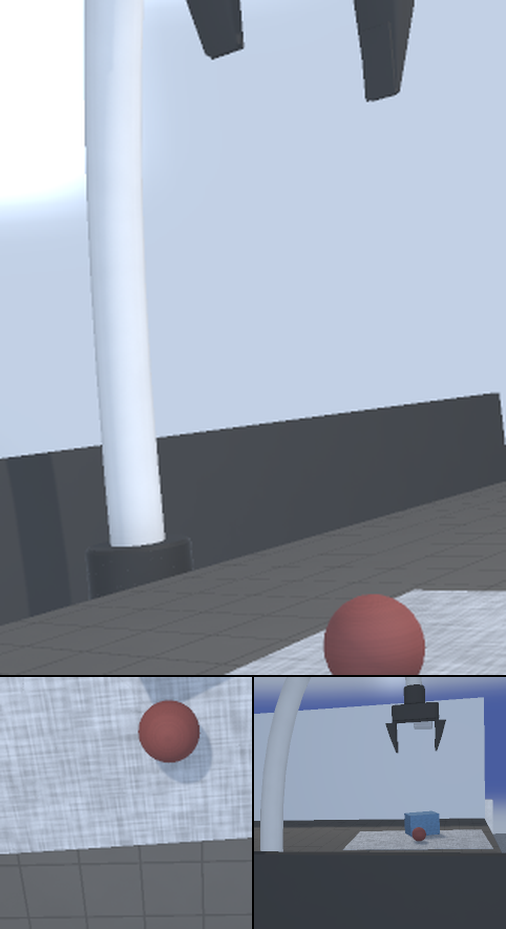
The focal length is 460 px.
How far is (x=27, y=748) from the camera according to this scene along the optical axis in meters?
0.358

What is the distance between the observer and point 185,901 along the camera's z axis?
38.4 cm

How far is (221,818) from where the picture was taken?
354 millimetres

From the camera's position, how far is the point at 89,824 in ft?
1.219

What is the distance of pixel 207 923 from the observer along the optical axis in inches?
15.28

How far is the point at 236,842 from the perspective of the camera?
0.361 meters

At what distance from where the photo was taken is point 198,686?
1.067 ft
